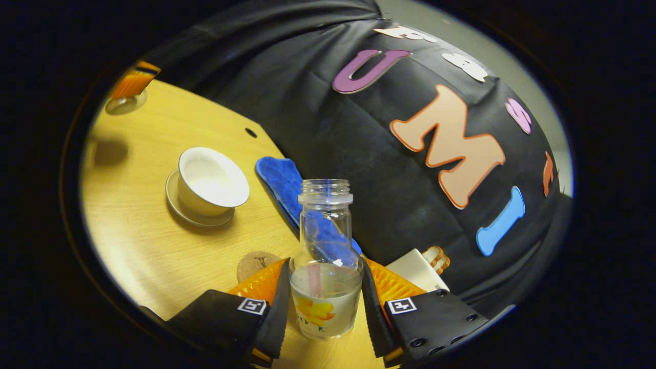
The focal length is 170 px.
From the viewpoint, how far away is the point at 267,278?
0.097 metres

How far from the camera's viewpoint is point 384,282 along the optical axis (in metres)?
0.092

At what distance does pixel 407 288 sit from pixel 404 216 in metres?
0.410

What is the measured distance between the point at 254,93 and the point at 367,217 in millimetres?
768

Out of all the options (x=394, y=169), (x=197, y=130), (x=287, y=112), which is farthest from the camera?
(x=287, y=112)

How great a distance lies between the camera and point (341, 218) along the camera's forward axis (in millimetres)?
111

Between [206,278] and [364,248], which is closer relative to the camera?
[206,278]

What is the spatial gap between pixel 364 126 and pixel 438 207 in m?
0.367

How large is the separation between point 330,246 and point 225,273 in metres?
0.139

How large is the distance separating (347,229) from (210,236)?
0.571 ft

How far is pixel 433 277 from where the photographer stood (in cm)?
23.4

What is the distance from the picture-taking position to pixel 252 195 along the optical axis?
1.013 ft

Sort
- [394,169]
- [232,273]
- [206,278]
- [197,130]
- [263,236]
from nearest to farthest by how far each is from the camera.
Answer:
[206,278] → [232,273] → [263,236] → [197,130] → [394,169]

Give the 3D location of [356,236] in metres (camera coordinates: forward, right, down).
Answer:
(0.510, 0.090, 0.177)

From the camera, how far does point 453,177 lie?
0.389 metres

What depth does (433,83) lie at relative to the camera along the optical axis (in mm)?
373

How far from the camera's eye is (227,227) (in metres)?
0.197

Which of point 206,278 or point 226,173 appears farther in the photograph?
point 226,173

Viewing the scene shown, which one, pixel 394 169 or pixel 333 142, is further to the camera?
pixel 333 142

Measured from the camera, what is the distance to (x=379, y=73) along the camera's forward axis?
1.198 feet

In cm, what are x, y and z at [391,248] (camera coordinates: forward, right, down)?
(46.9, 20.1, 21.9)

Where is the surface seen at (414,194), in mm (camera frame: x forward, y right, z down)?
(437, 250, 20)

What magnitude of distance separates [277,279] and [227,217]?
0.143 meters
